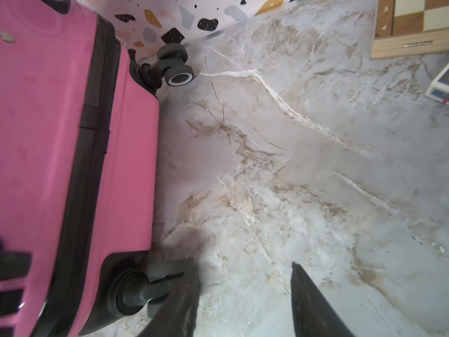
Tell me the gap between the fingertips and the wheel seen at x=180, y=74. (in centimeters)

33.4

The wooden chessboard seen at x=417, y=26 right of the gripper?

yes

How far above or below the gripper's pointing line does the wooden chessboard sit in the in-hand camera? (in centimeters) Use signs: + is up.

12.3

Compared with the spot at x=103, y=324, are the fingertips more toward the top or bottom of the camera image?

top

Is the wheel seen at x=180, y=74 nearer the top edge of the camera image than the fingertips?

yes

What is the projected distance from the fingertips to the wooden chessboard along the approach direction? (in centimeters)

17.7

